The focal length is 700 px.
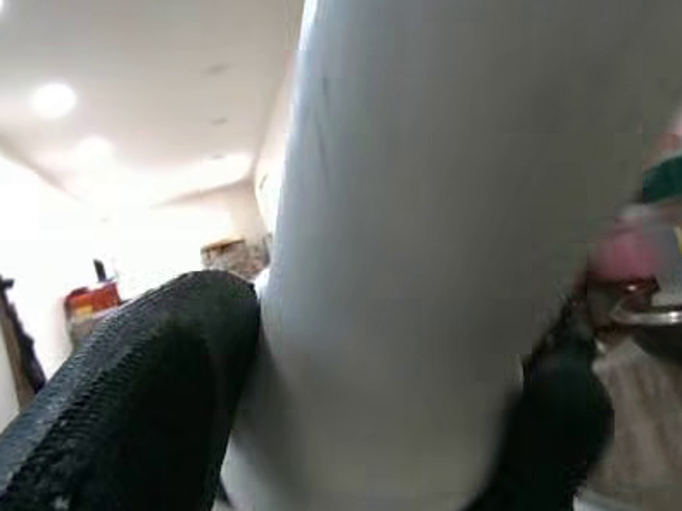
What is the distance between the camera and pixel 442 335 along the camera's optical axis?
0.260 ft

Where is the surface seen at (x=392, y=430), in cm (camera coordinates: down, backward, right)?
(2.2, -8.9, 0.7)

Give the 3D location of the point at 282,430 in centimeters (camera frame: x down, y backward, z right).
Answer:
(2.2, -9.3, -0.7)

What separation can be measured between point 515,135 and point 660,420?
39.72 inches

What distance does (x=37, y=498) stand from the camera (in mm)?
61

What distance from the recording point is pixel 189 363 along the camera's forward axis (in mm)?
79

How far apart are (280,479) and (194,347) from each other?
0.027 meters

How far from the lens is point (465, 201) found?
6.7 centimetres

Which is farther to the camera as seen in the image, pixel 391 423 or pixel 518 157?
pixel 391 423

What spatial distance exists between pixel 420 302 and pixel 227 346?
0.023 m

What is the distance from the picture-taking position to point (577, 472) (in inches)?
3.75

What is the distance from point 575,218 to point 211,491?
51mm

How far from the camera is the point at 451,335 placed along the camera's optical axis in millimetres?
79

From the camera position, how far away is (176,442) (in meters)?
0.076

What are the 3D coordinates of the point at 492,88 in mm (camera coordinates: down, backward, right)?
(-15, -60, 13)

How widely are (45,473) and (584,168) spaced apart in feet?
0.181

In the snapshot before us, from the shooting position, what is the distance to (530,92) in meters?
0.060

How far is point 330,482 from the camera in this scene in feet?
0.309

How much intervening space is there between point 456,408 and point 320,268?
25 millimetres
